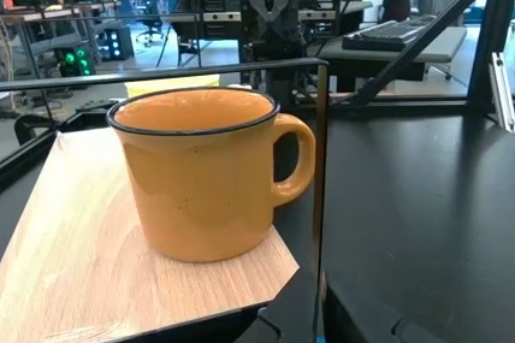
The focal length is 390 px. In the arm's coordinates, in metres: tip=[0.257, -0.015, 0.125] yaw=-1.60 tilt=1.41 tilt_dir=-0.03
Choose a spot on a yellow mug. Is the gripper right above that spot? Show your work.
Yellow mug: pixel (199, 132)
Spot straight below the gripper: below the picture
Offset right in the picture ≈ -0.059 m
Offset up in the picture ≈ 0.135 m
Picture right, in the arm's axes = (cos(yaw), sin(yaw)) = (cos(-1.60), sin(-1.60)) = (-0.029, -1.000)
Picture up, in the arm's axes = (-sin(yaw), cos(yaw)) = (1.000, -0.029)
Move = offset right · picture right + offset up · picture up = -0.059 · (-0.029, -1.000) + 0.135 · (1.000, -0.029) = (0.137, 0.055) m
New position = tip + move = (0.257, -0.015) + (0.137, 0.055) = (0.394, 0.040) m
Distance to move = √(0.137² + 0.055²) = 0.148 m
Lined up (within 0.02 m)? 0.148 ≥ 0.02, so no
